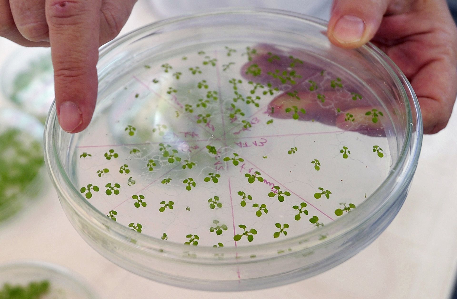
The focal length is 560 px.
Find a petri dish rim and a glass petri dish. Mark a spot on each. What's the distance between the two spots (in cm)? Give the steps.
Petri dish rim: at (209, 252), depth ≈ 19.3 cm
Glass petri dish: at (236, 150), depth ≈ 24.4 cm
Difference in the image plane ≈ 3.7 cm
Depth difference = 24.4 - 19.3 = 5.1 cm
Total distance = √(difference in the image plane² + depth difference²) = √(3.7² + 5.1²) = 6.3 cm
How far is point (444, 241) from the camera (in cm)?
27.1
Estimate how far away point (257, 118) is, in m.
0.255
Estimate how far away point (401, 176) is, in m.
0.209
